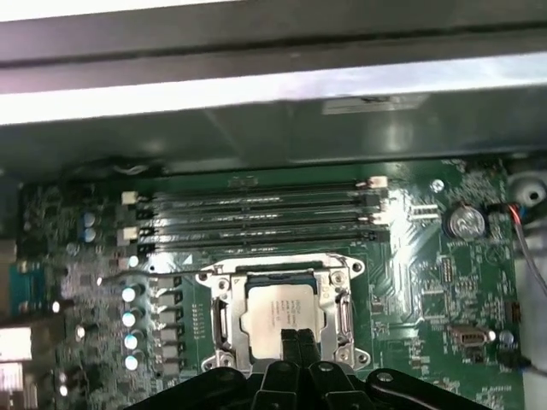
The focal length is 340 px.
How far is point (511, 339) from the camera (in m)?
0.201
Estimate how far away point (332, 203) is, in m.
0.205
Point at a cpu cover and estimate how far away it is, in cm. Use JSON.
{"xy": [342, 317], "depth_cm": 20.0}
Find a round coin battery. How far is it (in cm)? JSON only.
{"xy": [466, 222], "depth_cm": 20.0}
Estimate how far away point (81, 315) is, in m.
0.210
